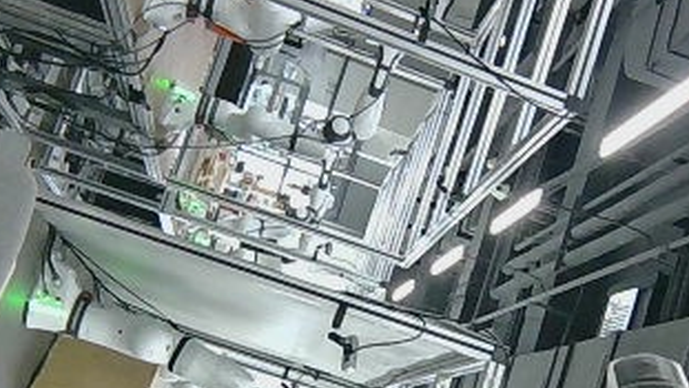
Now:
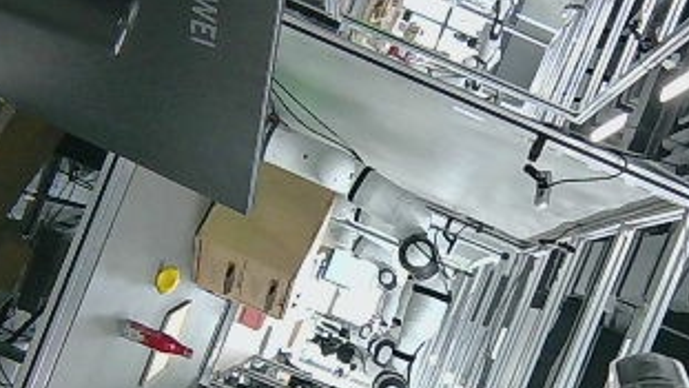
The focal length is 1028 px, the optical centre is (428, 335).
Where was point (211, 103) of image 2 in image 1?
out of view
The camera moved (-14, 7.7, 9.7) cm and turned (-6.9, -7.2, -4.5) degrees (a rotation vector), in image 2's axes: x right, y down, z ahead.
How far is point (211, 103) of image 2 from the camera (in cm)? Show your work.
Same point in image 1: out of view, so can't triangulate
Depth by eye ≈ 79.7 cm
